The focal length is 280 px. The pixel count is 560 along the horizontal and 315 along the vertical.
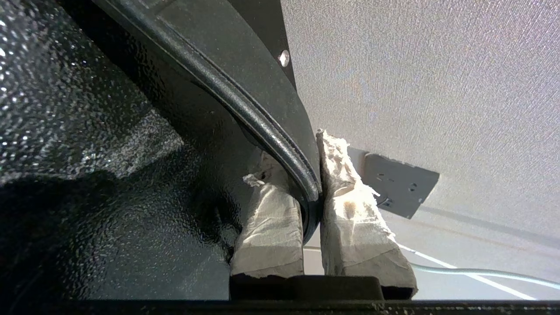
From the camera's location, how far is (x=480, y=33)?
19.3 cm

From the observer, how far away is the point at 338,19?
0.23m

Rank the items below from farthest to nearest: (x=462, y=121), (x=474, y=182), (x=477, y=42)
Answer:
(x=474, y=182), (x=462, y=121), (x=477, y=42)

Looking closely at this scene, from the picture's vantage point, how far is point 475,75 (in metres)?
0.22

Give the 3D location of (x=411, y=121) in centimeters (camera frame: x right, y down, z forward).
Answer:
(13.6, -3.7, 29.6)

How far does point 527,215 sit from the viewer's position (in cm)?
35.9

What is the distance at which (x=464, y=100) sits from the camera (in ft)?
0.81

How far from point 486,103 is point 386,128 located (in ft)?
0.33

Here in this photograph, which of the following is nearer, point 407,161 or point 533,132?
point 533,132

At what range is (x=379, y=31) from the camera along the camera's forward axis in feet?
0.72

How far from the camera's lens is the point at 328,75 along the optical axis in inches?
11.12

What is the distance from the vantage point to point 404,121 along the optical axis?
299 millimetres

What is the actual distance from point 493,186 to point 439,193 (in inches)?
2.78

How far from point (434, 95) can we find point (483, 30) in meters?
0.07

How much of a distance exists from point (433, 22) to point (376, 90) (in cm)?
8.5

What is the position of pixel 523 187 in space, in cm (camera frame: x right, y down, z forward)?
(27.7, 3.6, 31.7)

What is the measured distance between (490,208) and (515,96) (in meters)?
0.22

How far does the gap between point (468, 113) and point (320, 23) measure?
0.525 feet

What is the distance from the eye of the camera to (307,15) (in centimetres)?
23.3

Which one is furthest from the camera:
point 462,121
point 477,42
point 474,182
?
point 474,182

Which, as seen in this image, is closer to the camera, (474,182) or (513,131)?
(513,131)

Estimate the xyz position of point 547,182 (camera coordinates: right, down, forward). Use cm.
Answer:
(28.2, 2.7, 29.4)
